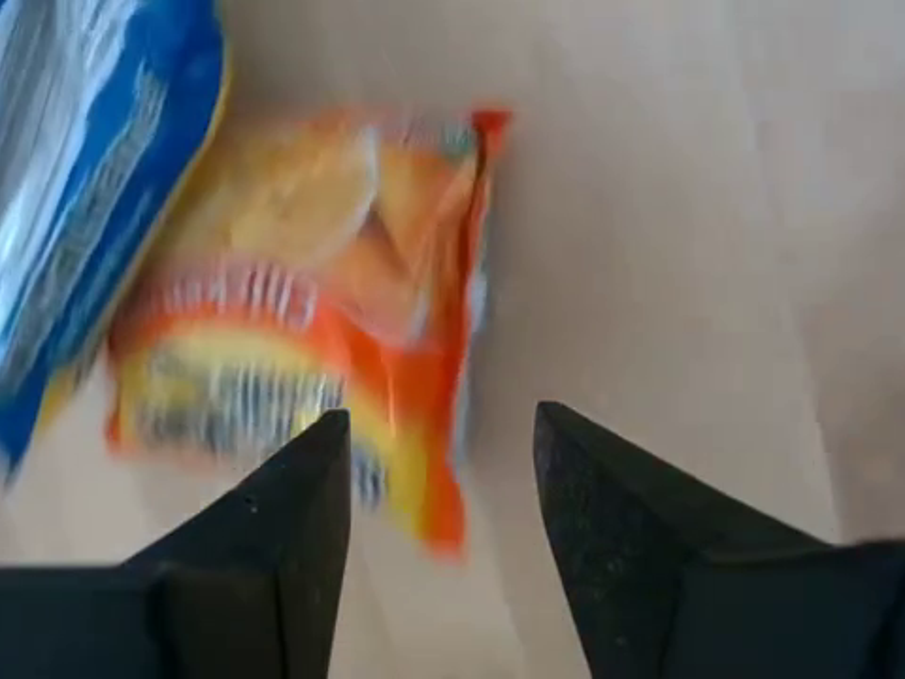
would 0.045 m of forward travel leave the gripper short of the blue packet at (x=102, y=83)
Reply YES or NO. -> YES.
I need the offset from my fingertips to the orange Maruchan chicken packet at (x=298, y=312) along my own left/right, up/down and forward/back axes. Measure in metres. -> Left 0.031 m; up 0.009 m; forward 0.049 m.
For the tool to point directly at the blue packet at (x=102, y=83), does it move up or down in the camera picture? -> Up.
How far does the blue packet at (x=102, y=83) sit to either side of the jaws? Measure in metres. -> Left 0.076 m.
